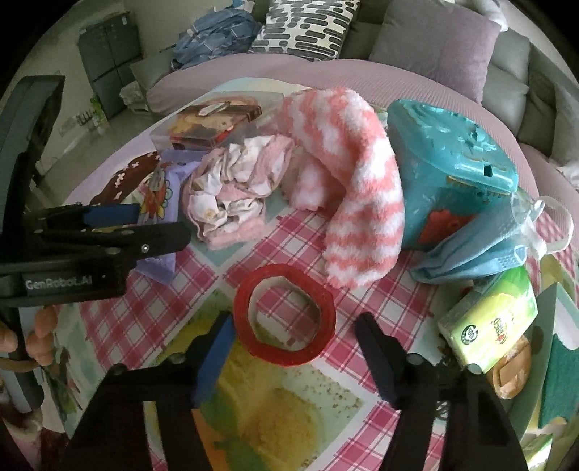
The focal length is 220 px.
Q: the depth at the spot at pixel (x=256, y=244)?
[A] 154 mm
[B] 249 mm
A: A
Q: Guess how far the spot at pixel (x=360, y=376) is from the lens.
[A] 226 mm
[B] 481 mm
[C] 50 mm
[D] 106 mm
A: D
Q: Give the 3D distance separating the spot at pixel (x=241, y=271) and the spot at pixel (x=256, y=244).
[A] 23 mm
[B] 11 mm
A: A
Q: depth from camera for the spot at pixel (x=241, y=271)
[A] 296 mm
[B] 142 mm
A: B
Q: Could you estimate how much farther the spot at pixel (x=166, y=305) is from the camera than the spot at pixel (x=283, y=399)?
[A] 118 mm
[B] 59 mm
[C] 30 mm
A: C
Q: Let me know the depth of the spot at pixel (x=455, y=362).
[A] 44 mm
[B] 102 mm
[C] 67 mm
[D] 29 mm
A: B
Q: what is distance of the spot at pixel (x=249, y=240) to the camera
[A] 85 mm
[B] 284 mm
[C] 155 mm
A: C
